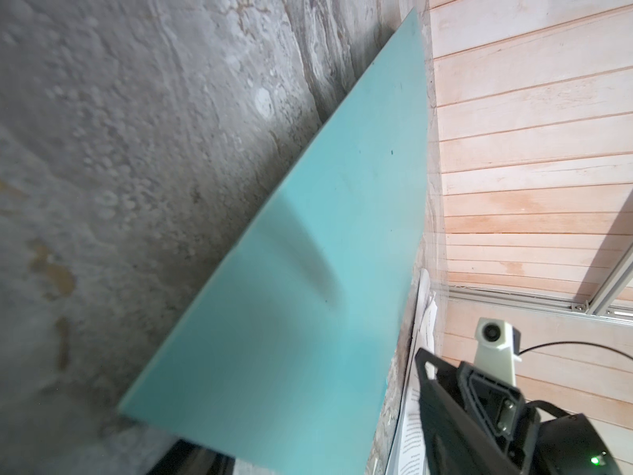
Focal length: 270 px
the spot at pixel column 299, row 47 depth value: 12.4 centimetres
the spot at pixel column 533, row 273 z distance from camera: 72.5 centimetres
viewer distance to the spot at pixel column 509, row 375: 28.4 centimetres
z offset the spot at pixel column 533, row 127 from the spot at pixel column 213, row 162: 36.7 centimetres
